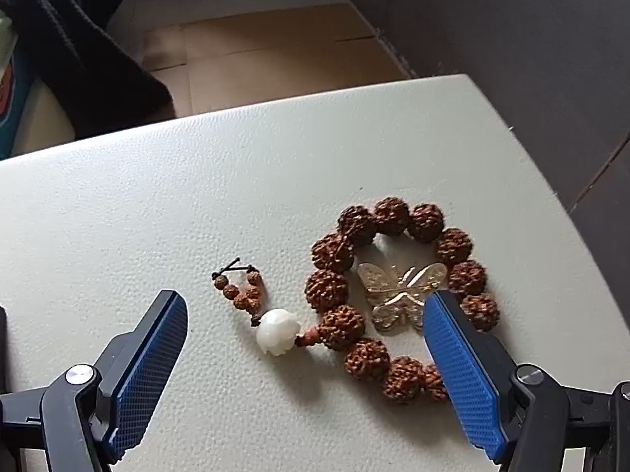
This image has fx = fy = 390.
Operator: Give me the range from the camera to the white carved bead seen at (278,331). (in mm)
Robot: 145 millimetres
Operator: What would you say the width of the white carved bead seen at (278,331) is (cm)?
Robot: 1.6 centimetres
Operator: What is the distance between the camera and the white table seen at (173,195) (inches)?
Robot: 7.8 inches
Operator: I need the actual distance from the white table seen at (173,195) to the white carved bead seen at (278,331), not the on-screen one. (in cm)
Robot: 9.4 centimetres
